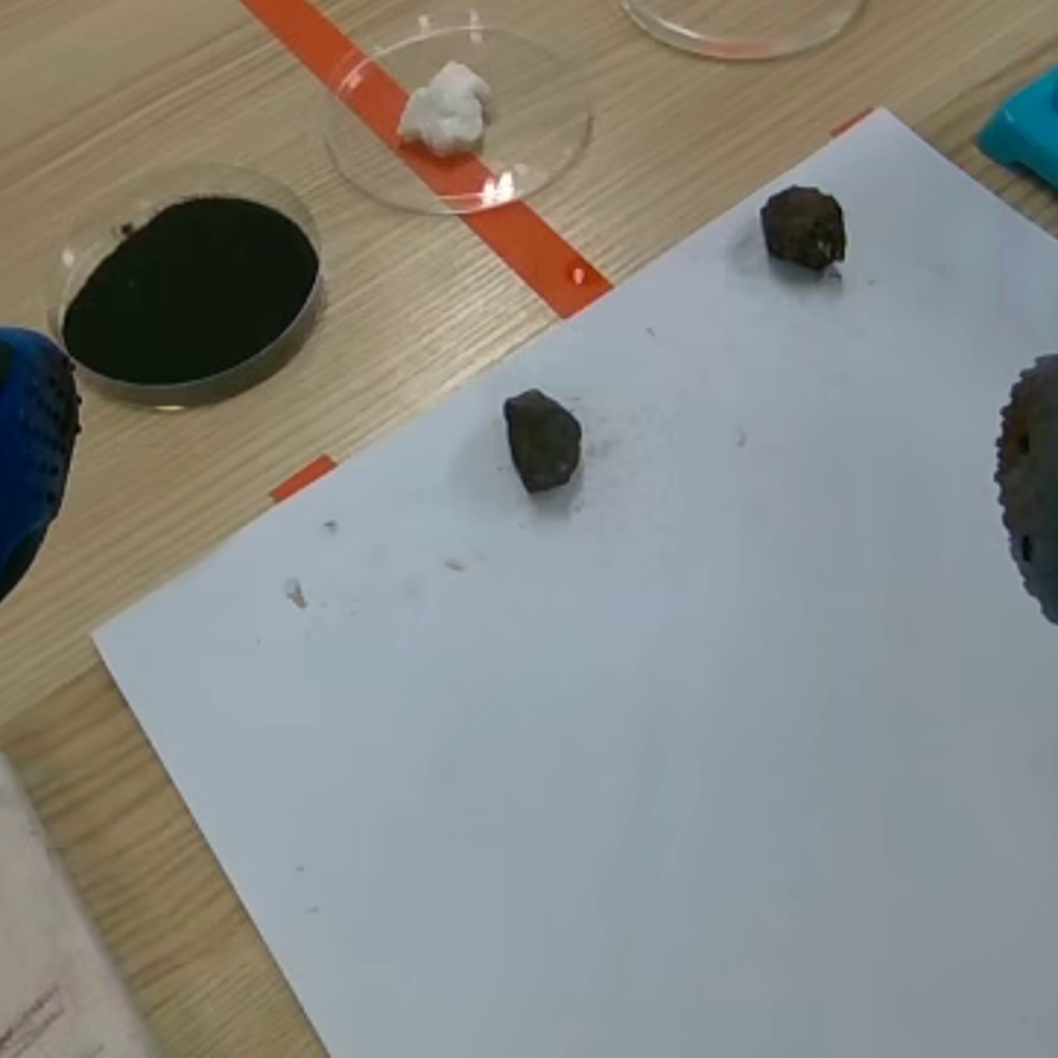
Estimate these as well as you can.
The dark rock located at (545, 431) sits 30.9 cm from the camera.
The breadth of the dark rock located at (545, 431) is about 2.0 cm.
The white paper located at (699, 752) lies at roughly 27.5 cm from the camera.
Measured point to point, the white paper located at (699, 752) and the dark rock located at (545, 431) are 8.9 cm apart.
